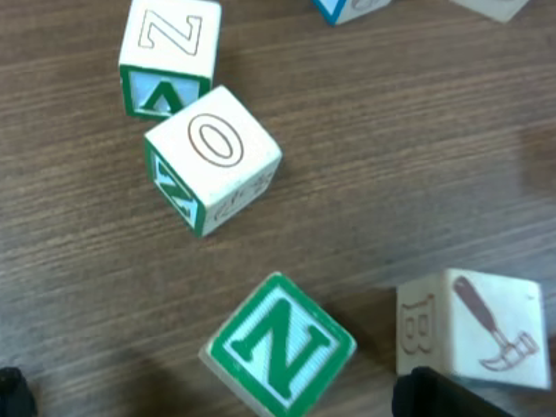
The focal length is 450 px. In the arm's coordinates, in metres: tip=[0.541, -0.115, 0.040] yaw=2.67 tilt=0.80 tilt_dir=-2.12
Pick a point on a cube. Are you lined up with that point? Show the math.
Cube: pixel (279, 351)
Going straight down, the gripper lands at: (202, 392)
Gap right in the picture ≈ 0.017 m
Gap up in the picture ≈ 0.010 m
Picture right, in the arm's axes = (cos(yaw), sin(yaw)) = (cos(2.67), sin(2.67)) = (-0.891, 0.454)
Picture up, in the arm's axes = (-sin(yaw), cos(yaw)) = (-0.454, -0.891)
Move = gap right × picture right + gap up × picture up = 0.017 × (-0.891, 0.454) + 0.010 × (-0.454, -0.891) = (-0.020, -0.001) m
Target = tip + move = (0.541, -0.115) + (-0.020, -0.001) = (0.521, -0.116) m
Distance to move = √((-0.020)² + (-0.001)²) = 0.02002 m
Lined up (within 0.02 m)? 0.02002 ≥ 0.02, so no
